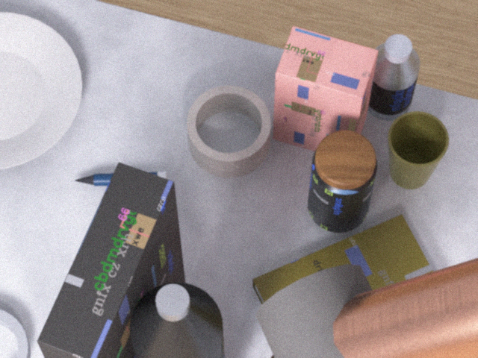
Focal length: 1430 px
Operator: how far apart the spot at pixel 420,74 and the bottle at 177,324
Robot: 127 centimeters
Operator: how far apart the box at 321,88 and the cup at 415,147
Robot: 19 centimeters
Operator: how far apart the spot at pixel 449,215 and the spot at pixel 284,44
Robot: 90 centimeters
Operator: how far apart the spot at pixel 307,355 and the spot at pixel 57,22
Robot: 71 centimeters
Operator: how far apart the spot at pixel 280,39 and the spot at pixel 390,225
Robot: 93 centimeters
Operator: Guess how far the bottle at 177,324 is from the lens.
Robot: 129 centimeters
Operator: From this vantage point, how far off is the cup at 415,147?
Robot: 166 centimeters
